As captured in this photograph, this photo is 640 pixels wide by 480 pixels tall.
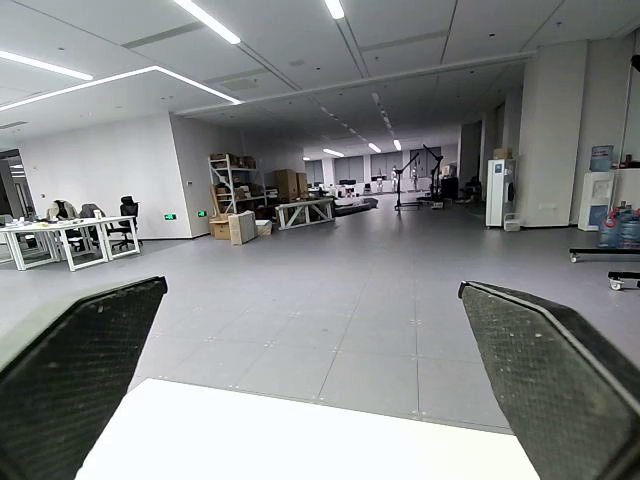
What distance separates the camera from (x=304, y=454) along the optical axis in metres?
0.39

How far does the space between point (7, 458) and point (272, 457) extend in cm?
41.1

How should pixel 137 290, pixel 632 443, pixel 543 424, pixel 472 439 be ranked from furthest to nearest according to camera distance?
pixel 472 439 → pixel 137 290 → pixel 543 424 → pixel 632 443

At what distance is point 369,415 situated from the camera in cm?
44.3

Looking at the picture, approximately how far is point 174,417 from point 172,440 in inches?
1.93

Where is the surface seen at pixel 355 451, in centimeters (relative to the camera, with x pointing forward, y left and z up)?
(38.9, -4.6, -24.2)

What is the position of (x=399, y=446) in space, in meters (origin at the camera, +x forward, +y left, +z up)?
(0.390, -0.102, -0.237)

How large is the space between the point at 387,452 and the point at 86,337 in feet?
1.35

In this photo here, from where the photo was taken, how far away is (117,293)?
0.08 m

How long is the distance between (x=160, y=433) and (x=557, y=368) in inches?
20.76

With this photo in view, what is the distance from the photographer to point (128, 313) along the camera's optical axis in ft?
0.26

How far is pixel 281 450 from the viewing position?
0.40m

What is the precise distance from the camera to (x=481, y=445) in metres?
0.38

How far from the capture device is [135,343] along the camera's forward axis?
0.08 m

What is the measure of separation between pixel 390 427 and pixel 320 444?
0.324ft

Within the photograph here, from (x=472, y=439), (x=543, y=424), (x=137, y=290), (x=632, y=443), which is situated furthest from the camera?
(x=472, y=439)

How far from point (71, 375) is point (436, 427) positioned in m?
0.46

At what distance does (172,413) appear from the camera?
48.2 cm

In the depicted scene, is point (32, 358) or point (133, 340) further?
point (133, 340)

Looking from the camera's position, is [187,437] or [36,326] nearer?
[36,326]

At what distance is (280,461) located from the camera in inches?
15.16

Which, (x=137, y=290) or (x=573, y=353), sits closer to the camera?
(x=573, y=353)

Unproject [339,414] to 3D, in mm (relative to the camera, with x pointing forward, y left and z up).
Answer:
(451, -29, -226)
